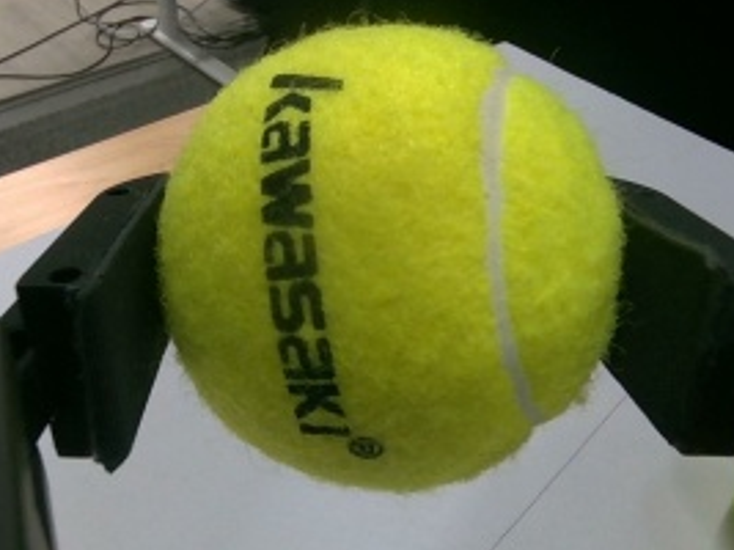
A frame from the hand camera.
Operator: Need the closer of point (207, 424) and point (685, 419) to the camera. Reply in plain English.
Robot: From the camera's viewpoint, the closer of point (207, 424) and point (685, 419) is point (685, 419).
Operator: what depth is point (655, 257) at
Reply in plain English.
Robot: The z-distance from the camera to point (655, 257) is 0.093 m.
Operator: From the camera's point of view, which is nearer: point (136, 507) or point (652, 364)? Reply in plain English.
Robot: Comparing how far point (136, 507) and point (652, 364) are from the camera, the nearer is point (652, 364).
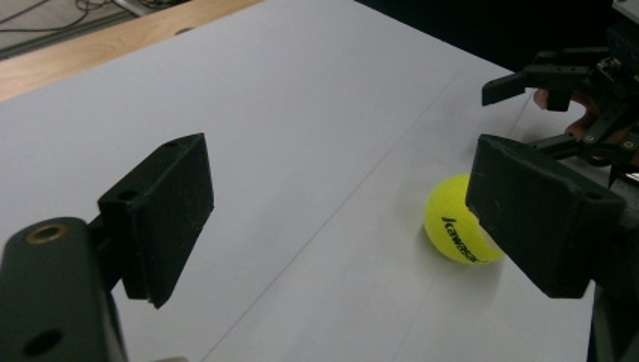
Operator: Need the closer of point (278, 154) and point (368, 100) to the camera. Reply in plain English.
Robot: From the camera's viewpoint, the closer of point (278, 154) and point (368, 100) is point (278, 154).
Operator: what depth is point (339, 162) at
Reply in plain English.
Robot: The z-distance from the camera to point (339, 162) is 0.308 m.
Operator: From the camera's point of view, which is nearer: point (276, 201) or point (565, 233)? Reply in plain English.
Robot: Comparing how far point (276, 201) and point (565, 233) are from the camera, the nearer is point (565, 233).
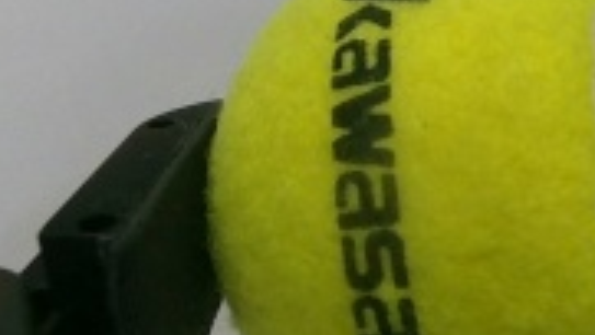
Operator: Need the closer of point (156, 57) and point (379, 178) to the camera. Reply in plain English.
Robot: From the camera's viewpoint, the closer of point (156, 57) and point (379, 178) is point (379, 178).
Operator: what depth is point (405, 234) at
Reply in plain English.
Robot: The z-distance from the camera to point (405, 234) is 0.072 m.
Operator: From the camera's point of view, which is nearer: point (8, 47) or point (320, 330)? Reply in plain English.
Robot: Comparing how far point (8, 47) and point (320, 330) are from the camera, the nearer is point (320, 330).
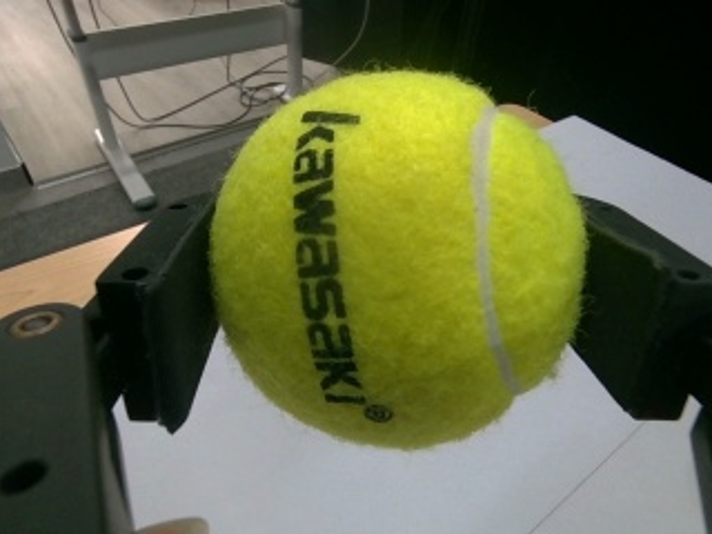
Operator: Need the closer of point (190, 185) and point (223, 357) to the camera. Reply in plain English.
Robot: From the camera's viewpoint, the closer of point (190, 185) and point (223, 357) is point (223, 357).
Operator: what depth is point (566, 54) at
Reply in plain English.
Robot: The z-distance from the camera to point (566, 54) is 1.339 m.
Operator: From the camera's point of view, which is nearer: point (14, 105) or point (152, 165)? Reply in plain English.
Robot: Comparing how far point (14, 105) and point (152, 165) are from the camera, the nearer is point (152, 165).
